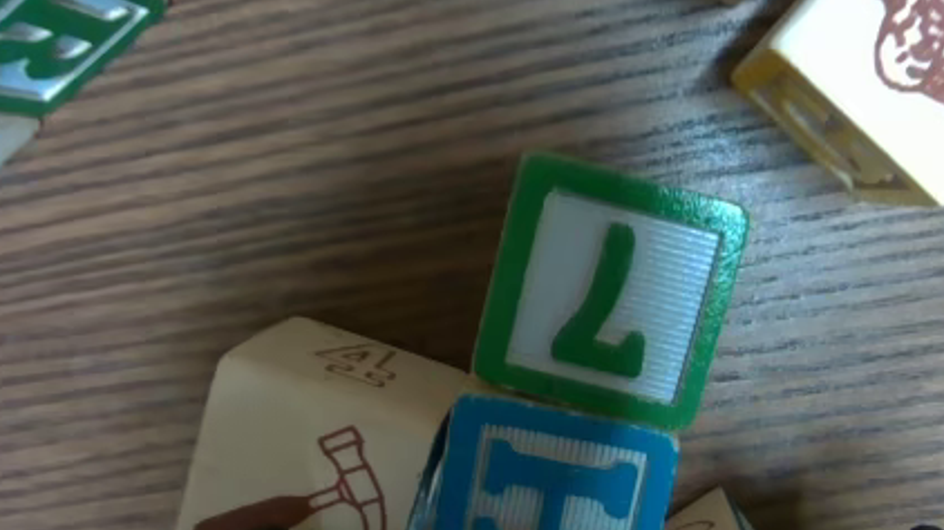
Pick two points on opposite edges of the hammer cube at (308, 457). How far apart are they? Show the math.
True size ≈ 3.1 cm
Edges: (202, 422), (419, 494)
Apparent size = √((419 − 202)² + (494 − 422)²) = 229 px
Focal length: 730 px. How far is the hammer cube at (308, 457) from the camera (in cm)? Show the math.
Distance from the camera = focal length × true size ÷ apparent size = 730 × 3.1 ÷ 229 = 9.9 cm
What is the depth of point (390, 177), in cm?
12.0
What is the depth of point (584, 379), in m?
0.093
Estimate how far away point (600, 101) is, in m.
0.117
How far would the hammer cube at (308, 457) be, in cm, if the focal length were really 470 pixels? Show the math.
Distance from the camera = focal length × true size ÷ apparent size = 470 × 3.1 ÷ 229 = 6.4 cm
